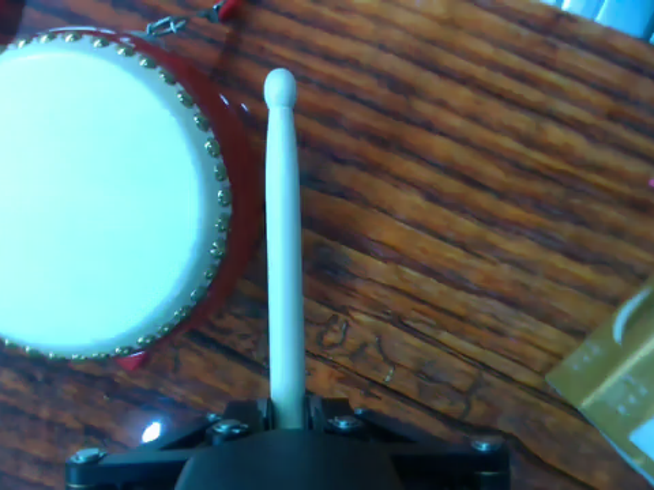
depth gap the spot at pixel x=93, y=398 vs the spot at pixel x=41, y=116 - 14.0 centimeters
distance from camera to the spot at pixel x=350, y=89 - 40.2 centimeters
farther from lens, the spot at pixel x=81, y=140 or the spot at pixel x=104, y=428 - the spot at pixel x=104, y=428
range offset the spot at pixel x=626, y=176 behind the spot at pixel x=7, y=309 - 9.5 centimeters
